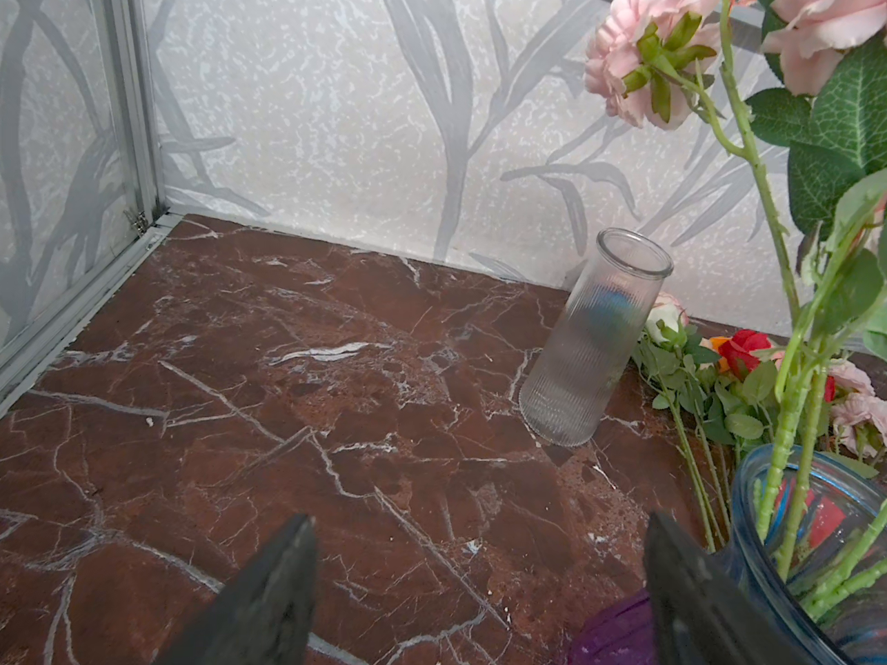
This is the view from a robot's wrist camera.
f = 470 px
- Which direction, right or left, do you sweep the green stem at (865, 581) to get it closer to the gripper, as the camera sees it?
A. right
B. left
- B
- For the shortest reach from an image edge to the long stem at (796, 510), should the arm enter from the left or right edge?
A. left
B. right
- B
